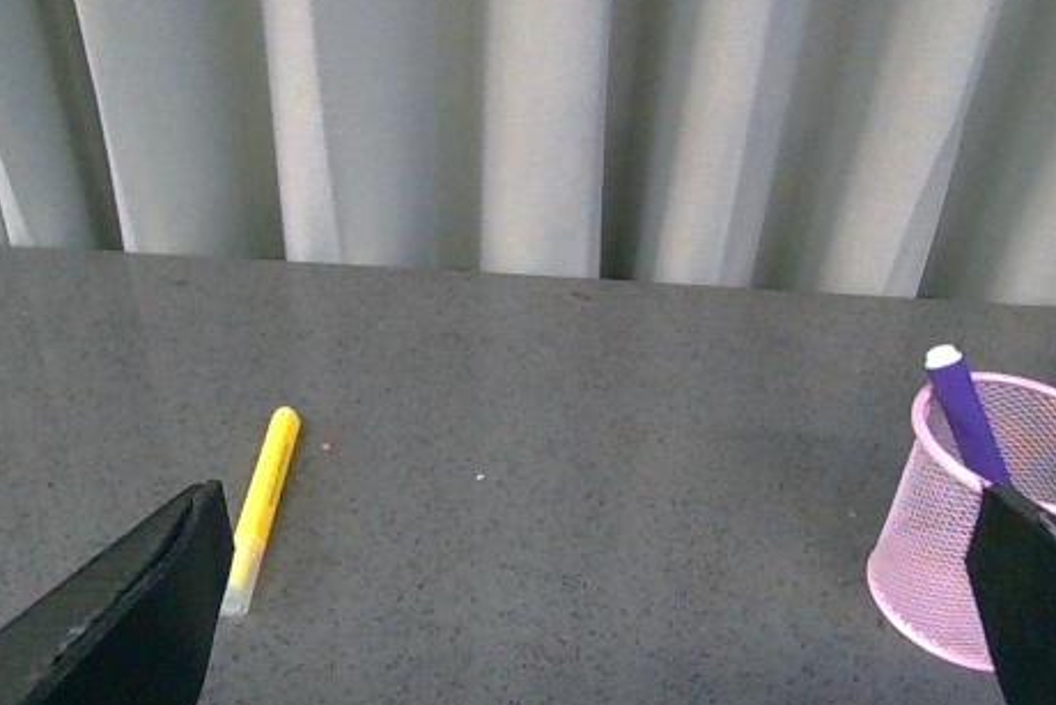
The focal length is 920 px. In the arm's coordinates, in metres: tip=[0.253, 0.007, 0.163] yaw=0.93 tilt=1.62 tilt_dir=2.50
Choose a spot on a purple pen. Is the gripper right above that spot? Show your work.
Purple pen: at (953, 389)
Spot straight below the gripper: below the image
Gap right in the image ≈ 0.180 m
Gap up in the image ≈ 0.243 m
Image right, in the arm's axes = (cos(yaw), sin(yaw)) = (cos(0.93), sin(0.93)) = (0.598, 0.802)
Image up, in the arm's axes = (-sin(yaw), cos(yaw)) = (-0.802, 0.598)
Move = gap right × image right + gap up × image up = 0.180 × (0.598, 0.802) + 0.243 × (-0.802, 0.598) = (-0.087, 0.290) m
New position = tip + move = (0.253, 0.007) + (-0.087, 0.290) = (0.166, 0.297) m
Length of the move = √((-0.087)² + 0.290²) = 0.303 m
Lined up (within 0.02 m)? 0.303 ≥ 0.02, so no
